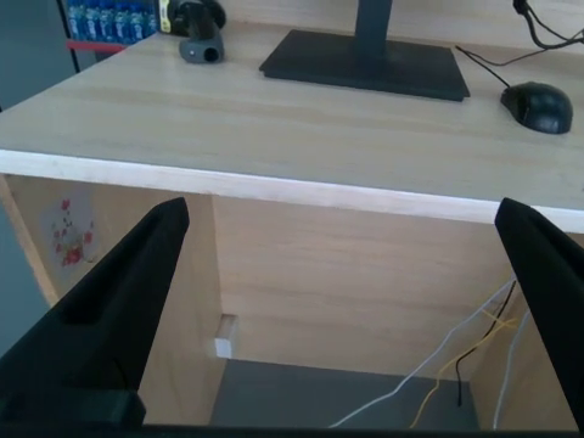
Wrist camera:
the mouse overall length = 6.9 centimetres
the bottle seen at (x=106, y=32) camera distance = 137.0 centimetres
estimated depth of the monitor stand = 45.4 centimetres
